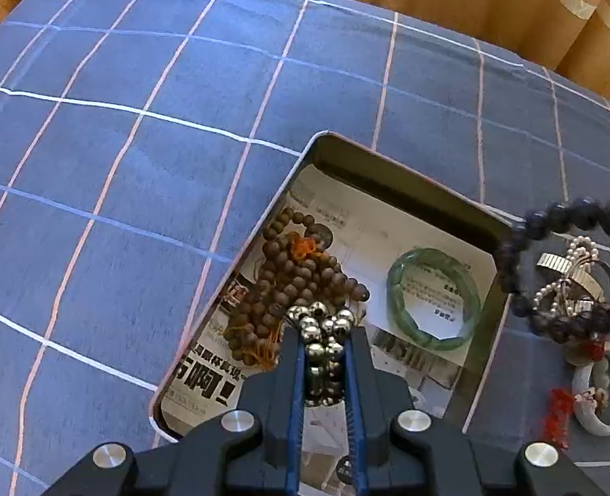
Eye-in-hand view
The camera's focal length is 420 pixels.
the surface at 101,121 observed depth - 0.294 m
point-to-point distance the surface at 101,121–the open metal tin located at 388,179 - 0.225 m
the surface at 476,90 ↔ the surface at 314,189 distance - 0.193 m
farther one between the surface at 314,189 and the surface at 168,399 - the surface at 314,189
nearer of the surface at 63,146 and the surface at 469,368 - the surface at 469,368
nearer item, the surface at 476,90 vs the surface at 74,373 - the surface at 74,373
the surface at 74,373 → the surface at 63,146 length - 0.174 m
camera-to-open metal tin located at 388,179 distance - 0.267 m
